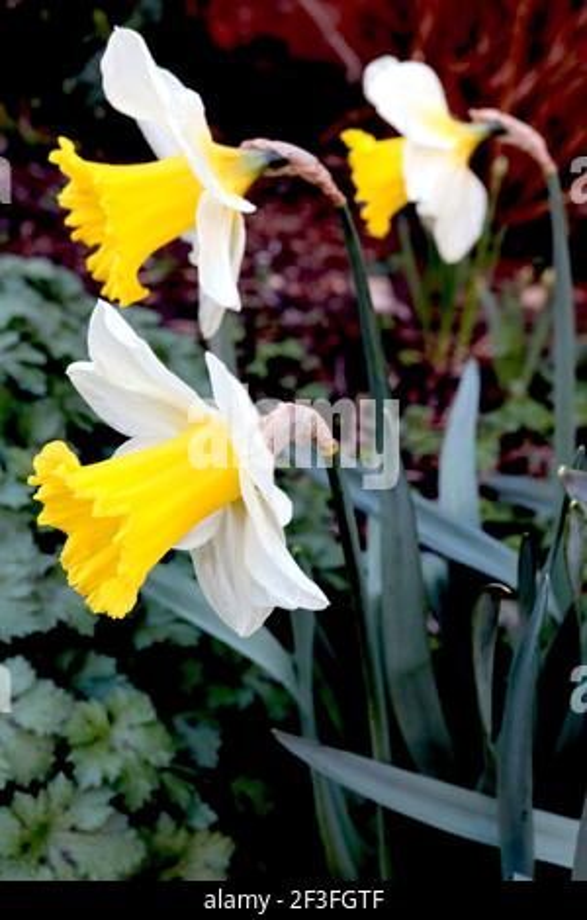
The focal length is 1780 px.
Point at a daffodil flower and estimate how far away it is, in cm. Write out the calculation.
Position in the image: (171, 486)
Edge pixels: (89, 333), (261, 623)
Size in pixels = sqrt((261 - 89)**2 + (623 - 333)**2) = 337 px
Actual size ~ 9.0 cm
Distance from the camera = focal length * actual size / size in pixels = 1780 * 9.0 / 337 = 47.5 cm
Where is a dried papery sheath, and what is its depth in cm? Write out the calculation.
Position in the image: (298, 167)
Edge pixels: (251, 139), (345, 198)
Size in pixels = sqrt((345 - 251)**2 + (198 - 139)**2) = 111 px
Actual size ~ 3.3 cm
Distance from the camera = focal length * actual size / size in pixels = 1780 * 3.3 / 111 = 52.9 cm
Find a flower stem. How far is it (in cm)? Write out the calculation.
Position in the image: (364, 643)
Edge pixels: (337, 455), (388, 877)
Size in pixels = sqrt((388 - 337)**2 + (877 - 455)**2) = 425 px
Actual size ~ 12.9 cm
Distance from the camera = focal length * actual size / size in pixels = 1780 * 12.9 / 425 = 54.0 cm
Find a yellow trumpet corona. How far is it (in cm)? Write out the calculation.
Position in the image: (132, 507)
Edge pixels: (61, 556), (231, 447)
Size in pixels = sqrt((231 - 61)**2 + (556 - 447)**2) = 202 px
Actual size ~ 5.4 cm
Distance from the camera = focal length * actual size / size in pixels = 1780 * 5.4 / 202 = 47.6 cm
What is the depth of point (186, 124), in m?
0.520
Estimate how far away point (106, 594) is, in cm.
48.1
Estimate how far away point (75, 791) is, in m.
0.568
